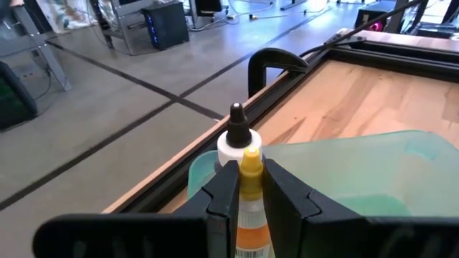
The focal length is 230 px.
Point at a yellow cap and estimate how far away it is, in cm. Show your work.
Location: (251, 165)
Edge pixels: (251, 147), (251, 200)
Apparent span = 200 - 147 = 53 px
Physical span ≈ 2.2 cm
Depth = focal length · physical span / apparent span = 230 · 2.2 / 53 = 9.5 cm
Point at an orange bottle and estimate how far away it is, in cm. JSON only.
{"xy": [252, 239], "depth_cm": 10.9}
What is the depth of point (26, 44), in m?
2.09
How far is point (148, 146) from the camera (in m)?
1.54
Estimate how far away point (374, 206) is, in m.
0.20
